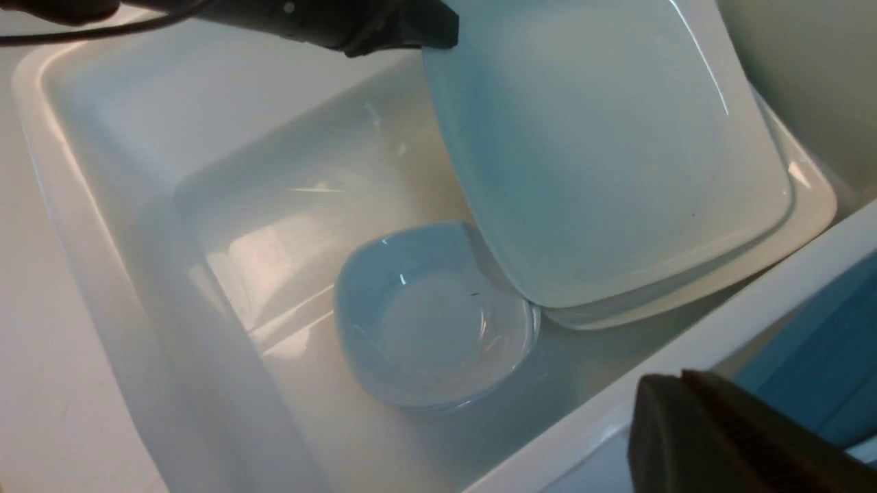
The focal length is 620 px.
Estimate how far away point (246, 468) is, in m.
0.333
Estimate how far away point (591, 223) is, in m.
0.461
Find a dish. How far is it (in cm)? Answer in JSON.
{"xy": [436, 320], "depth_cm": 44.4}
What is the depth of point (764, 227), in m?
0.432
